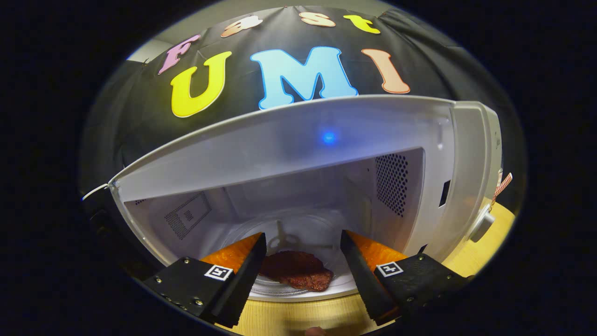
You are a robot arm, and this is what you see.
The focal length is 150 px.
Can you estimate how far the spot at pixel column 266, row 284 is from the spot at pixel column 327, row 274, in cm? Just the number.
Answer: 8.5
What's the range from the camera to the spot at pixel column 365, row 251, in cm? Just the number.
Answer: 10.1
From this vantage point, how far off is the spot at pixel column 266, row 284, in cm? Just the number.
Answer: 15.0
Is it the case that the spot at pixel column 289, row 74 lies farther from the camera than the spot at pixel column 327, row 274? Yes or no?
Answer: yes
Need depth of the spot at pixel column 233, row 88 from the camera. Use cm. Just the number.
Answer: 41.4
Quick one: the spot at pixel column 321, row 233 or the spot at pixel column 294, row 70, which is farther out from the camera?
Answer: spot at pixel column 294, row 70
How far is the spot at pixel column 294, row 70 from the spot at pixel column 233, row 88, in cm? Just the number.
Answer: 22.6
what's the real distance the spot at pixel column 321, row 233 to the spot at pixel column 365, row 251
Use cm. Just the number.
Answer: 14.8
